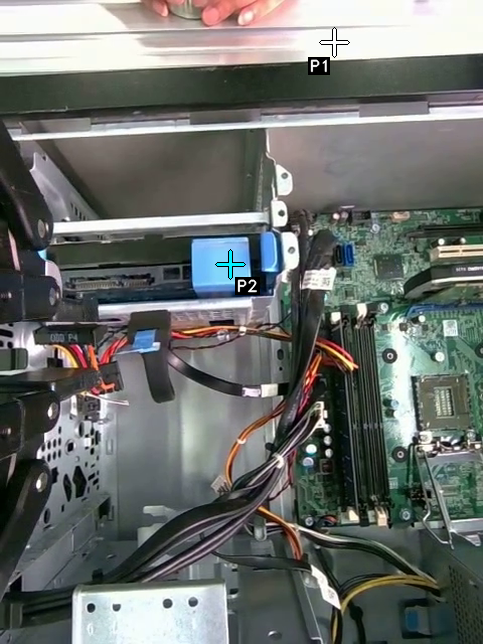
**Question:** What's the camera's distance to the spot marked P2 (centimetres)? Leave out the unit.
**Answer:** 17.9

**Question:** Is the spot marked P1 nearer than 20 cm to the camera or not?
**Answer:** No.

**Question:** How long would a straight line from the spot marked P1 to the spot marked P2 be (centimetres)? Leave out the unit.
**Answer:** 32.1

